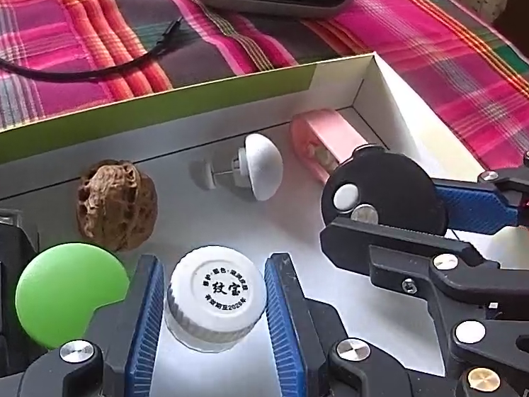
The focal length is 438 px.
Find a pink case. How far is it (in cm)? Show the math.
Pixel: (324, 145)
Edges: (301, 159), (343, 117)
Span in the image = sqrt((343 - 301)^2 + (159 - 117)^2) = 59 px
True span: about 2.5 cm
Depth = focal length * true span / span in the image = 438 * 2.5 / 59 = 18.6 cm
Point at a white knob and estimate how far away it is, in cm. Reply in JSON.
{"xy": [258, 156], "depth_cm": 16.0}
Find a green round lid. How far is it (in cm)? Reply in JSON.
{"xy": [62, 302], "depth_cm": 10.7}
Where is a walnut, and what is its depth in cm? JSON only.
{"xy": [118, 198], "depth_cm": 13.7}
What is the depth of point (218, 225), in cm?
16.5
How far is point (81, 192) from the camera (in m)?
0.143
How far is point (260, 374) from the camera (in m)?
0.129
